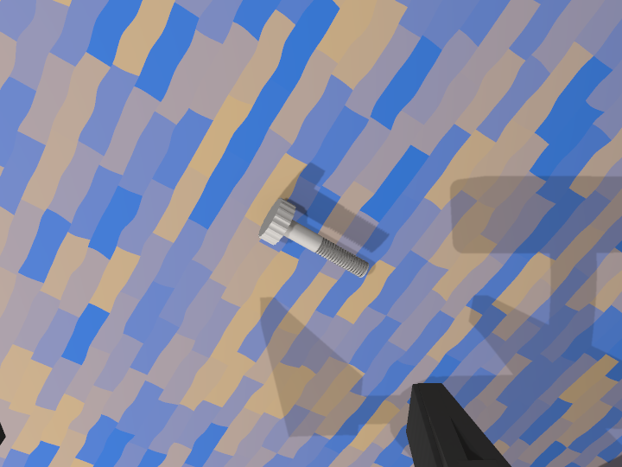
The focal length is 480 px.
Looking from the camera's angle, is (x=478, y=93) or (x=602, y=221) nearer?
(x=478, y=93)

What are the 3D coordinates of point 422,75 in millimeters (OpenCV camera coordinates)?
(45, -63, 190)

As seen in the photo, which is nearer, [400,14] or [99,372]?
[400,14]

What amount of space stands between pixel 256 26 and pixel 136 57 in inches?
1.86

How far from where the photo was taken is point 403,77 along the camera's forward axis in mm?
190

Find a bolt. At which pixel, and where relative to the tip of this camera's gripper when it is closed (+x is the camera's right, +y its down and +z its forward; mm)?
(299, 233), offset (16, -35, 107)

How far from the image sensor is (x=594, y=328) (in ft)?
0.807

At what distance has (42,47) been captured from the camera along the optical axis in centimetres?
17.8

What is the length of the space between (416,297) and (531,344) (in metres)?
0.071

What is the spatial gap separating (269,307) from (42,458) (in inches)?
6.19

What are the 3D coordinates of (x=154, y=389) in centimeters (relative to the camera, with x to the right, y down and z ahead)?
(-8.1, 8.1, 24.6)

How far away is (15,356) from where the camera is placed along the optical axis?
233mm

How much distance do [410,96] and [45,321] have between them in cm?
19.6

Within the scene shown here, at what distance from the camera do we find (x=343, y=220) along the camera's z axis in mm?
214

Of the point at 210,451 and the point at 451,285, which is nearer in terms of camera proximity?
the point at 451,285

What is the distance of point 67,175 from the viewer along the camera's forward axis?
198 mm

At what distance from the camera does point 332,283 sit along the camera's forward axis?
226 mm

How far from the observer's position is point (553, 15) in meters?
0.184
